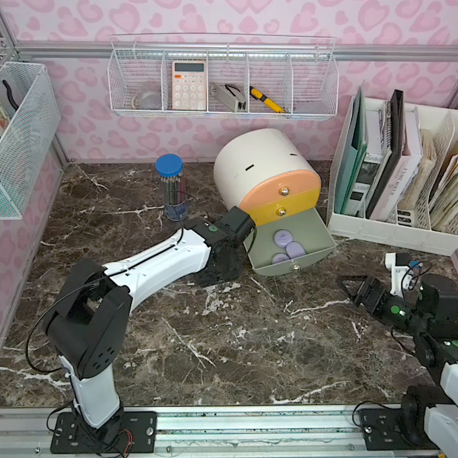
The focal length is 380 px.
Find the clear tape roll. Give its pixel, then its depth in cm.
(151, 100), 99.6 cm
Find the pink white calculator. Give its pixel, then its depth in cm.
(189, 80), 96.5 cm
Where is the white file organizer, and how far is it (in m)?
(392, 174), 0.855 m
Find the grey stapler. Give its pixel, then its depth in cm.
(224, 92), 103.4 cm
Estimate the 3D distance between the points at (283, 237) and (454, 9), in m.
0.691
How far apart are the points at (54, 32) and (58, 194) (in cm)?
47.9
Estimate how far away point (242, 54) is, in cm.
97.2
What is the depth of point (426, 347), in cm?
62.8
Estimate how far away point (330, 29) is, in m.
0.945
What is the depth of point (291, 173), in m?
0.861
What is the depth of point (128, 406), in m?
0.789
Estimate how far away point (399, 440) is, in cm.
73.2
